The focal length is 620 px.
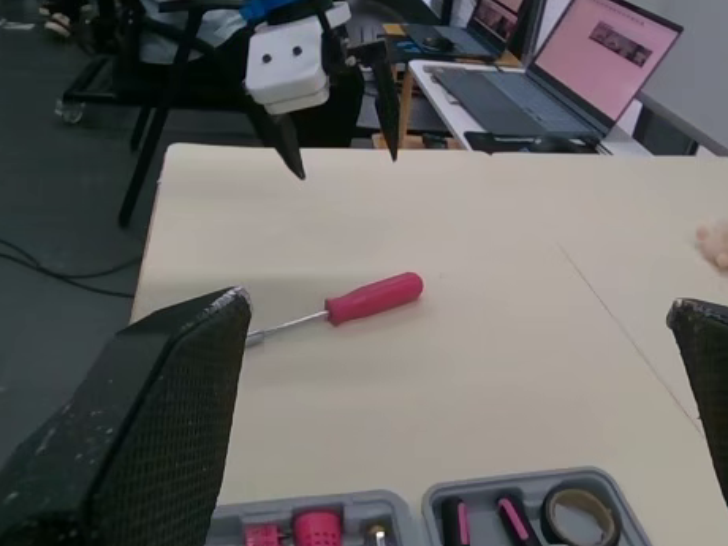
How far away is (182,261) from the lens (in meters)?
0.548

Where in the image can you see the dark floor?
(5, 315)

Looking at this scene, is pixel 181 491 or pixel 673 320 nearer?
pixel 181 491

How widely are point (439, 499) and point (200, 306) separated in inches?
11.48

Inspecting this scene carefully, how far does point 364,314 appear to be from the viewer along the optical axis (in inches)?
19.39

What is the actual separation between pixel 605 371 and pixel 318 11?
1.087 ft

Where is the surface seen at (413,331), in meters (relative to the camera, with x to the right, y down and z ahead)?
(0.040, 0.046, 0.484)

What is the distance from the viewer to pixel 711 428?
8.7 centimetres

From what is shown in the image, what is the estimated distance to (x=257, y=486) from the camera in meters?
0.360

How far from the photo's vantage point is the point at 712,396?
0.283 feet

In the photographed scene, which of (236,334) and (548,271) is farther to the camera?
(548,271)

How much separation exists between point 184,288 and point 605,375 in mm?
342

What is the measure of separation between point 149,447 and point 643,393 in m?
0.450

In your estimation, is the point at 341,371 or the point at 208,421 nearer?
the point at 208,421

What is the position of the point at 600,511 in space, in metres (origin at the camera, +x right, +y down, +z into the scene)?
(0.136, 0.138, 0.342)

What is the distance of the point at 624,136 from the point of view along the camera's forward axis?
1.141 m

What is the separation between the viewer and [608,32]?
121.6 cm

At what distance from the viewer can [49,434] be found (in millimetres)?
63
